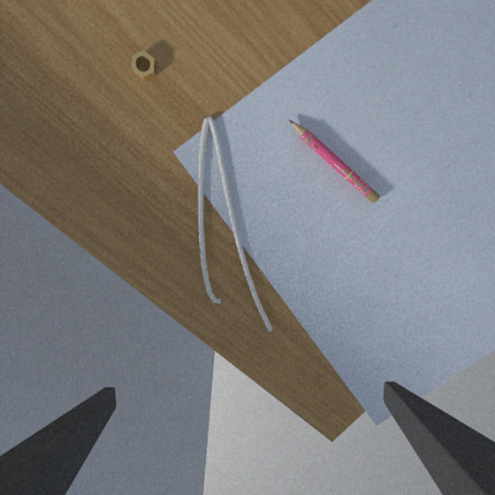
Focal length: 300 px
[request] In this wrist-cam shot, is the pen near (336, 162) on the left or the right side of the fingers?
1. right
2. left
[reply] 1. right
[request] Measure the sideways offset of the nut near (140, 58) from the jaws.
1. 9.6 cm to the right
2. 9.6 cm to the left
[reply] 2. 9.6 cm to the left
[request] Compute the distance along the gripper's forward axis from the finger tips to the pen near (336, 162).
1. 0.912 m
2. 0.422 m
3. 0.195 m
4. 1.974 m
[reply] 3. 0.195 m
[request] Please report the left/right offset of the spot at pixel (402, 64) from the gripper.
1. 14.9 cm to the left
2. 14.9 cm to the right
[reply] 2. 14.9 cm to the right
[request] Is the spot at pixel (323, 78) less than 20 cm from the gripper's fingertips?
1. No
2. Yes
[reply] 1. No
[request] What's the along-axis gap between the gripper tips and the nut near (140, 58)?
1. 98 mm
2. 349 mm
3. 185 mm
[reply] 3. 185 mm
